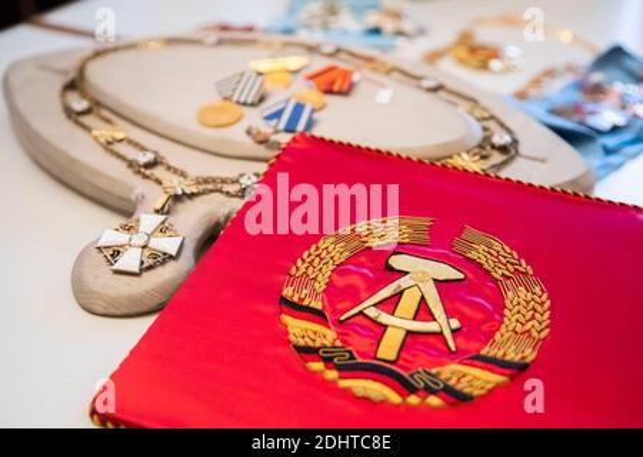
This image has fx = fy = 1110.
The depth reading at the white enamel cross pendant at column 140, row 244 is 0.71 m.
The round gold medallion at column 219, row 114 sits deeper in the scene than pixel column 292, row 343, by 0.18 m.
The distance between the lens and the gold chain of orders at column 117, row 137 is 0.81 m.
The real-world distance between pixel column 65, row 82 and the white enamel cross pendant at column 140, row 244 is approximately 0.23 m.
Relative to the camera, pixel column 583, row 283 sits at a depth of 0.68 m.
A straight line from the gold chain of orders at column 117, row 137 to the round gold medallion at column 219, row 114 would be 0.08 m long.
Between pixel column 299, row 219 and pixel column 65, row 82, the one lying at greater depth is pixel column 65, row 82.
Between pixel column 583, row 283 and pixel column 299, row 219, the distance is 0.19 m.
